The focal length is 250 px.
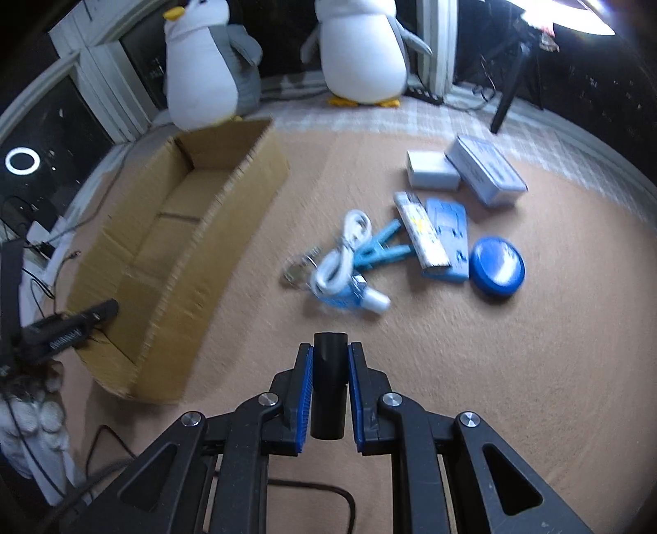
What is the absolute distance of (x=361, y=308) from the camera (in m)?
0.180

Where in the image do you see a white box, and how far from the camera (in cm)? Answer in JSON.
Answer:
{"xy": [431, 169], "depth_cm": 19.9}

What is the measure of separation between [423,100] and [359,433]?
42.7cm

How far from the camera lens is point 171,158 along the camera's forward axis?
248mm

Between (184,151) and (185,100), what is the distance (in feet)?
0.425

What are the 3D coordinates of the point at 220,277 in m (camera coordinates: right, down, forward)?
(-0.086, -0.006, 0.187)

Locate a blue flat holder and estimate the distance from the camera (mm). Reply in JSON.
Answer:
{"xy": [448, 238], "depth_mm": 186}

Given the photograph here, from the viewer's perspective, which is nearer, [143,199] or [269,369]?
[269,369]

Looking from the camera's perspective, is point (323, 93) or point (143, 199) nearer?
point (143, 199)

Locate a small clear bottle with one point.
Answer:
[357, 298]

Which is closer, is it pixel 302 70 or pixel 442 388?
pixel 442 388

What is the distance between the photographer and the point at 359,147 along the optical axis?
25.6cm

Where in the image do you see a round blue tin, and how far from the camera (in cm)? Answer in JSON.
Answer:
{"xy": [497, 265], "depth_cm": 16.3}

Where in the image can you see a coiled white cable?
[343, 251]

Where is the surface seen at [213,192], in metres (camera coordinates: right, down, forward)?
(-0.131, -0.104, 0.251)

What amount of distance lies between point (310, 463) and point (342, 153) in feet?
0.956

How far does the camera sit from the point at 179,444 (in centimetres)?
5.1

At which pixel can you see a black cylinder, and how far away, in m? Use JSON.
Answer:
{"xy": [329, 386], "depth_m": 0.106}

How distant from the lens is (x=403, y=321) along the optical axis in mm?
172

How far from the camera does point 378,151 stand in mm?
249

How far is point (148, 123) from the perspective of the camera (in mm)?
442

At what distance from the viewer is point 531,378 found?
0.136 metres

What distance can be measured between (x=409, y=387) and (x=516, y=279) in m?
0.115
